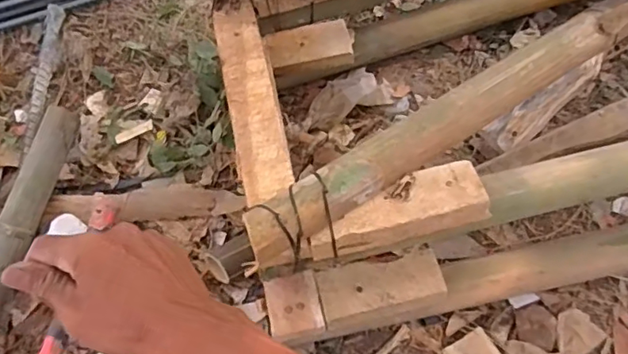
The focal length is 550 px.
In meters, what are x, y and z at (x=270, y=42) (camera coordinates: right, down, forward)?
(-0.061, -0.189, 0.759)

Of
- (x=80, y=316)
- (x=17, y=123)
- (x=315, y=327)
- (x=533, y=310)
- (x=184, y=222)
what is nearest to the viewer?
(x=80, y=316)

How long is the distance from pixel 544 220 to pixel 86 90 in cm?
69.0

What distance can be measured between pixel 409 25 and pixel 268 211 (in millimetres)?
428

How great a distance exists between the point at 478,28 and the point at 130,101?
54.8cm

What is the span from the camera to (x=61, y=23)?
86.7 centimetres

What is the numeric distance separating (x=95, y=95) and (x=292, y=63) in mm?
324

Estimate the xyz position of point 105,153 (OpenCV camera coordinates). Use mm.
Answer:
(-299, -34, 786)

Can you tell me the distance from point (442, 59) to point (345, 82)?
16.4 centimetres

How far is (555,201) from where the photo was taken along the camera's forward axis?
58.0 cm

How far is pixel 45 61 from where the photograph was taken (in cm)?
83.1

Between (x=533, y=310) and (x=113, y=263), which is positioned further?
(x=533, y=310)

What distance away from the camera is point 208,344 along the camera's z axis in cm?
35.4

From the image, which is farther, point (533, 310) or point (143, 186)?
point (143, 186)

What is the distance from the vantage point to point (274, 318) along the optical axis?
60.2 centimetres

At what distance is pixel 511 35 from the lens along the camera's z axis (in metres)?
0.837

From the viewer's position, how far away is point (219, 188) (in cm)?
75.2

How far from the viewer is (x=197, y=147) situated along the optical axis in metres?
0.769

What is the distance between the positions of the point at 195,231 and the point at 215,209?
0.039 m

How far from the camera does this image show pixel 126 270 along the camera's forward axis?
37.0cm

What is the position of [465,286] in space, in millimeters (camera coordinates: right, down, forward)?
(174, 124, 636)

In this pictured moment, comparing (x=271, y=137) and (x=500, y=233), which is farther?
(x=500, y=233)

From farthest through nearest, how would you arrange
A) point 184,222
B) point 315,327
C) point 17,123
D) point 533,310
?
point 17,123
point 184,222
point 533,310
point 315,327
